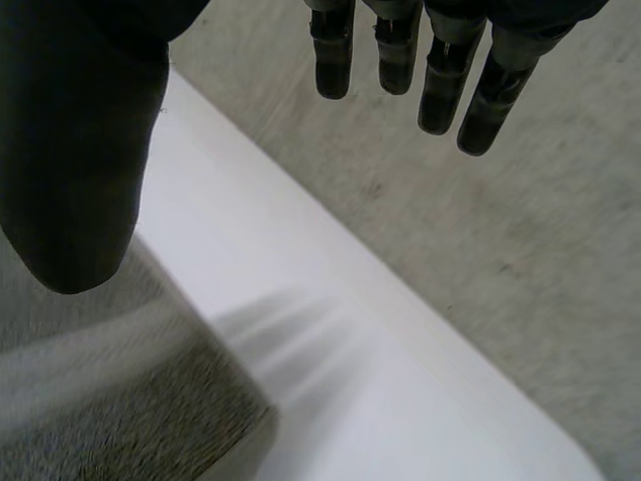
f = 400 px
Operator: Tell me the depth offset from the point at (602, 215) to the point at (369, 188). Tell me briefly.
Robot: Around 11.9 cm deeper.
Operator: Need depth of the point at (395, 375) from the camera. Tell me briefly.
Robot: Close to 36.8 cm.
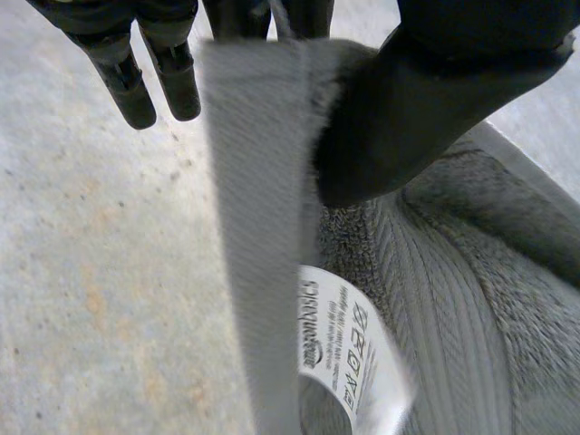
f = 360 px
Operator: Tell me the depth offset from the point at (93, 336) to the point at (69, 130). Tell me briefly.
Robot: Around 12.1 cm deeper.
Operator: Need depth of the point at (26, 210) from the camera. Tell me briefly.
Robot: Close to 57.0 cm.
